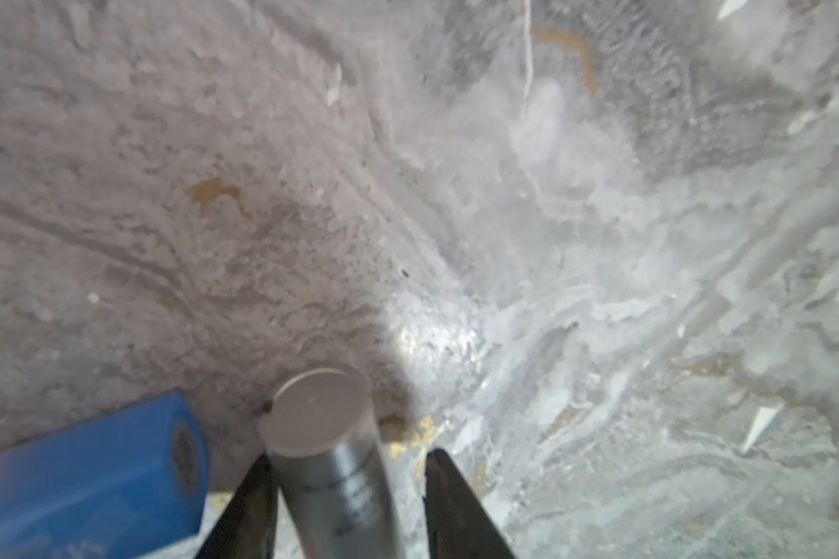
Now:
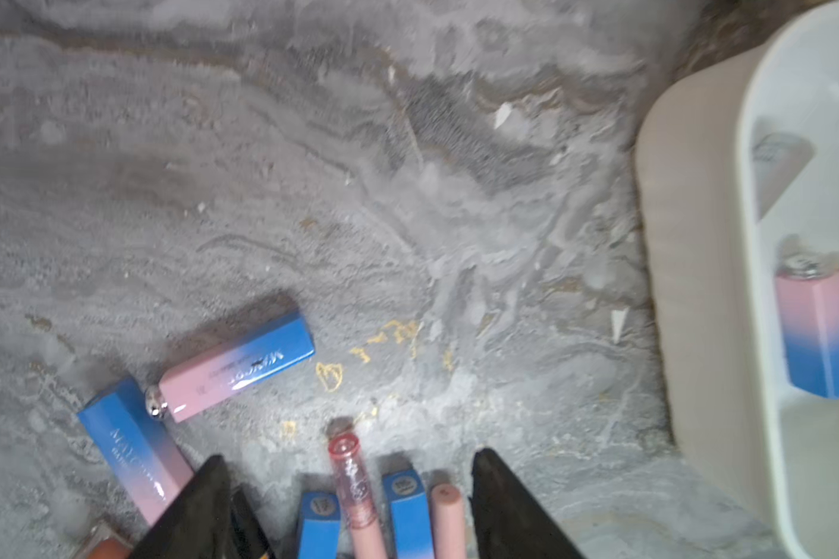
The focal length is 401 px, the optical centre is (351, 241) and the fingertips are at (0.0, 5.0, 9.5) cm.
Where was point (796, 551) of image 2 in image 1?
out of view
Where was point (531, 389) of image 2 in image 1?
[597, 519]
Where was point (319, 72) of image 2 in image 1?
out of view
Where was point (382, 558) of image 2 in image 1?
out of view
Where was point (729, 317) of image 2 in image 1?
out of view
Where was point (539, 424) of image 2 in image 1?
out of view
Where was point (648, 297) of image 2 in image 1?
[819, 390]
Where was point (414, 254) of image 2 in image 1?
[461, 292]
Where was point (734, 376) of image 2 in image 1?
out of view
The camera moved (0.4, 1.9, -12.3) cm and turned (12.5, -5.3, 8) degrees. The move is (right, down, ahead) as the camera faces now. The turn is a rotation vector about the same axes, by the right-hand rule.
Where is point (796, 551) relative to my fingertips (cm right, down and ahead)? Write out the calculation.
Match in image 1: out of view, so can't triangulate
Depth ≈ 17.5 cm
Right of the camera ≈ 19.6 cm
Down from the camera ≈ 12.7 cm
From the fingertips = (right, down, depth) − fingertips = (19.6, 12.7, 17.5) − (0.0, 5.0, 9.5) = (19.6, 7.7, 8.0) cm
Would the fingertips close on that exact spot? no
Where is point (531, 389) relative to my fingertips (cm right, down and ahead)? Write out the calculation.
Match in image 1: (597, 519)
Lens distortion: small
With the camera's turn undone = (597, 519) rotated by (-12.5, 5.3, -8) degrees = (767, 651)
Parallax in y = 651 − 389 = 262 px
Pixels from centre = 651 − 241 = 410 px
Depth = (focal length × move down − pixels from centre × move ahead) / parallax = (401 × 1.9 − 410 × (-12.3)) / 262 = (761.9 − (-5043)) / 262 = 5804.9 / 262 = 22.2 cm
Right of the camera ≈ 9.9 cm
Down from the camera ≈ 7.7 cm
From the fingertips = (right, down, depth) − fingertips = (9.9, 7.7, 22.2) − (0.0, 5.0, 9.5) = (9.9, 2.7, 12.7) cm
Would the fingertips close on that exact spot? no
